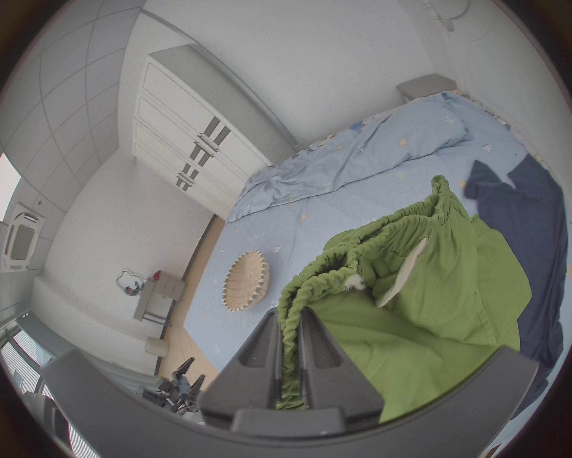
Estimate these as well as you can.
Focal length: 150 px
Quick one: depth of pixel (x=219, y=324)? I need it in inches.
About 26.6 in from the camera.

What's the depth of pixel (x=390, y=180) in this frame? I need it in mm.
About 481 mm.

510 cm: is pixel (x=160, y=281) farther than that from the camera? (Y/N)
N

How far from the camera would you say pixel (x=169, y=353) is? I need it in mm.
Pixel (x=169, y=353) sits about 1942 mm away.

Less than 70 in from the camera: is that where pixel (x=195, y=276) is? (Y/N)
N

